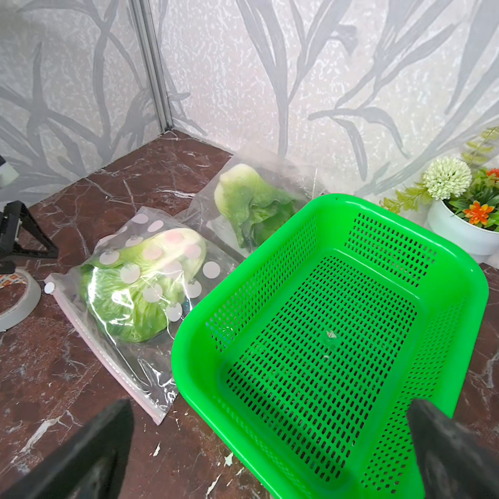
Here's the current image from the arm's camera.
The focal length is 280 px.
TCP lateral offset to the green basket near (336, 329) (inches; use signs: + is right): +3.9
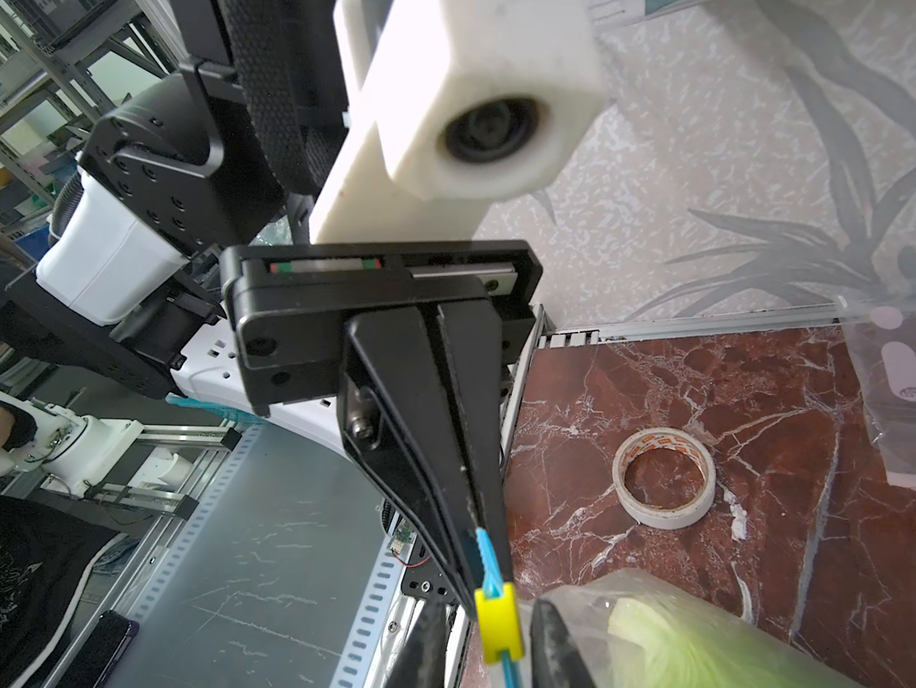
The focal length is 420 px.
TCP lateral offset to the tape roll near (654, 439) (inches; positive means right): +6.9
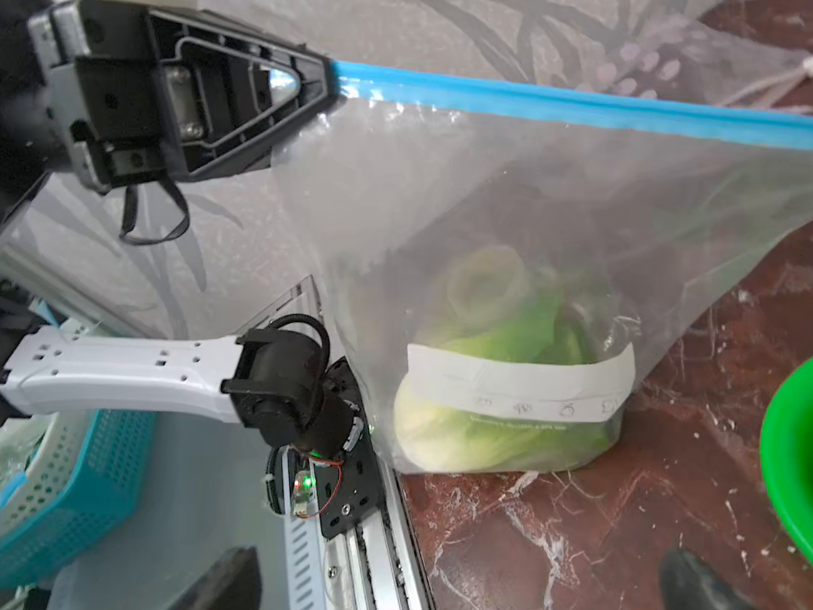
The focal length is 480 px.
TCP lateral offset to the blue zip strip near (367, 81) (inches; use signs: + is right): -1.4
